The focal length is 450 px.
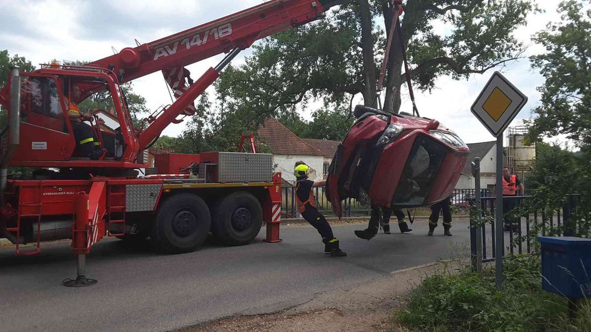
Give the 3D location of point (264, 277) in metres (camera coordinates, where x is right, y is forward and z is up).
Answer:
(-0.46, 6.67, -1.67)

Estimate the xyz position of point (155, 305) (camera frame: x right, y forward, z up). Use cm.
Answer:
(-165, 530, -165)

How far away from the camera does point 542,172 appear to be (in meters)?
4.80

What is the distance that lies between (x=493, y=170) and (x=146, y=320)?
52.5 metres

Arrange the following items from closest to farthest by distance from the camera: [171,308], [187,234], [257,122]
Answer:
[171,308]
[187,234]
[257,122]

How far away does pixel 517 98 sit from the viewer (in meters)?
4.77

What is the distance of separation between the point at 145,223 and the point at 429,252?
553cm

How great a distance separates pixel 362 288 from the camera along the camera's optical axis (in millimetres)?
6066

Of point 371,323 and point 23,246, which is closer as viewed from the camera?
point 371,323

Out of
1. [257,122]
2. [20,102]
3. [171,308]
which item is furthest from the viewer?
[257,122]

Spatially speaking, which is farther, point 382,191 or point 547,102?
point 547,102

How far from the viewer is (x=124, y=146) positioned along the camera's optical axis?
7.94 m

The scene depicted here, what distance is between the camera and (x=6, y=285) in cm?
616

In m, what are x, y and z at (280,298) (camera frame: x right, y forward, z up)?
(-0.19, 5.64, -1.67)

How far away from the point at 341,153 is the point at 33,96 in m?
5.15

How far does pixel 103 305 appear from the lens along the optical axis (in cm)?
530

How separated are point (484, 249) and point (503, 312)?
2.46m

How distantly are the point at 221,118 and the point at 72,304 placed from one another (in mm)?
12048

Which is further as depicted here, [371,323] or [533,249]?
[533,249]

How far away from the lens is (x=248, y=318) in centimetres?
490

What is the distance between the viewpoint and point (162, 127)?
9.00 metres

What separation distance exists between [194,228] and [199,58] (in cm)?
358

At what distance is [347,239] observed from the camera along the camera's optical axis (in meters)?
10.5
